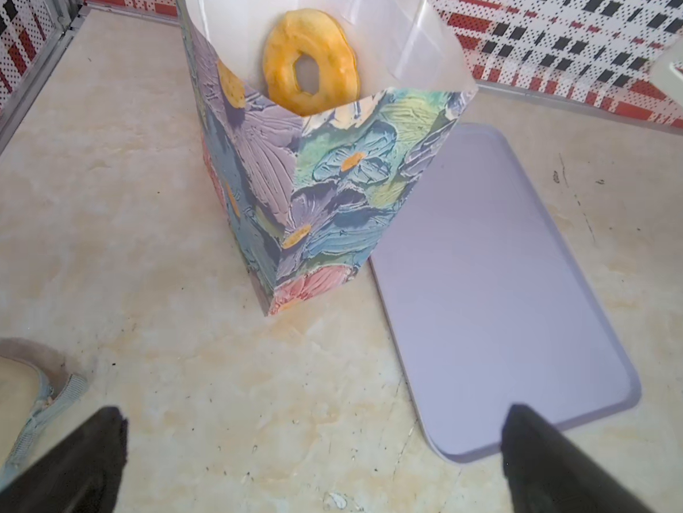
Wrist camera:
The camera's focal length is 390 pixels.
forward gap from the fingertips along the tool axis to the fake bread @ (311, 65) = 29.0 cm
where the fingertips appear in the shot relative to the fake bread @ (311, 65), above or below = below
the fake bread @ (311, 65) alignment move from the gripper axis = 0.3 cm to the right and 4.1 cm up
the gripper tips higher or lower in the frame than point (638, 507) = higher
